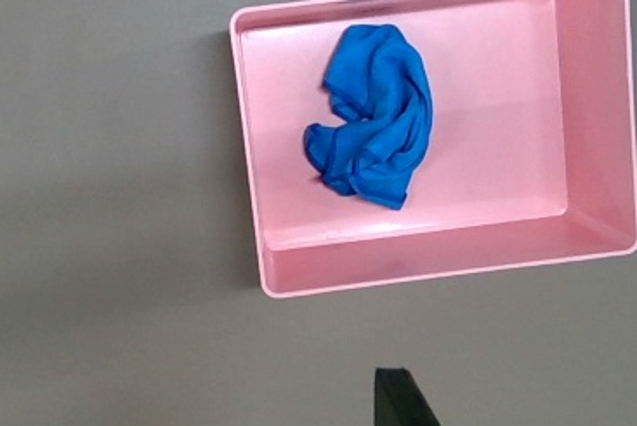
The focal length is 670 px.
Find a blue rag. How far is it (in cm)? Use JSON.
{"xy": [368, 157], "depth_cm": 60.5}
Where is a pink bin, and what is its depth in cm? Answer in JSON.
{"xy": [526, 174], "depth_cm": 64.9}
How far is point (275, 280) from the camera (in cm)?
58.8
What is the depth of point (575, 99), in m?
0.620
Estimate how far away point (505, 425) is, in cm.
67.5
